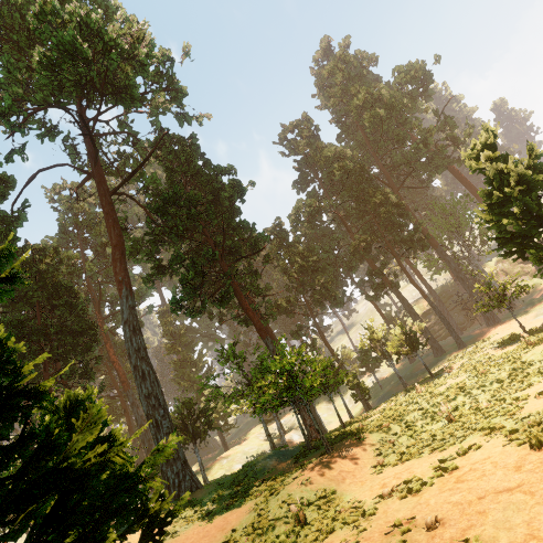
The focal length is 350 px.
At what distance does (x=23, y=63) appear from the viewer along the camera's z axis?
27.9 m

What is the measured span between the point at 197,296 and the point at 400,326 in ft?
59.3

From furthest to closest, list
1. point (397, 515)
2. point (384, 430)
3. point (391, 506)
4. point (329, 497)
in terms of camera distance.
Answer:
point (384, 430), point (329, 497), point (391, 506), point (397, 515)

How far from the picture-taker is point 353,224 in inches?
1903

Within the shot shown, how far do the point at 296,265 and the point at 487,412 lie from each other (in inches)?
1036

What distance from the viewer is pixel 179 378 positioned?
53.4 metres

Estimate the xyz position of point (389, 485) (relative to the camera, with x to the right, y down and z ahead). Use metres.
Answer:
(3.80, 6.90, 11.35)

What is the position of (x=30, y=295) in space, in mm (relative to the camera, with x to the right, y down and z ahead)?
(-19951, 1963, 29292)

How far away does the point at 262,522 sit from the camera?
40.0 ft

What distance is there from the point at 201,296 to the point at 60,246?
32752 mm

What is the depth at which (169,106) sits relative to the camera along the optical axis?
35.7 meters

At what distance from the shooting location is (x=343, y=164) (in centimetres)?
4243

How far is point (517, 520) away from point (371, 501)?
4.93 metres

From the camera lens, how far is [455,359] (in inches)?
1273

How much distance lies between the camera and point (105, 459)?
3.86 meters

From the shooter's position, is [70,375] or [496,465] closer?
[496,465]

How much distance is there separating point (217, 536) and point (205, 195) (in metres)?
26.2

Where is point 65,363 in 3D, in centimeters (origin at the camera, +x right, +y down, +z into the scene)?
(-1771, 793, 3042)

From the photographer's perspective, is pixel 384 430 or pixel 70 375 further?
pixel 70 375

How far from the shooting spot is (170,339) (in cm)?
5630

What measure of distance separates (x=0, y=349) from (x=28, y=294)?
99.0 feet

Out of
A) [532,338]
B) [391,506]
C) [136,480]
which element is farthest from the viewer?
[532,338]

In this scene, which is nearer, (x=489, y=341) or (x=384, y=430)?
(x=384, y=430)
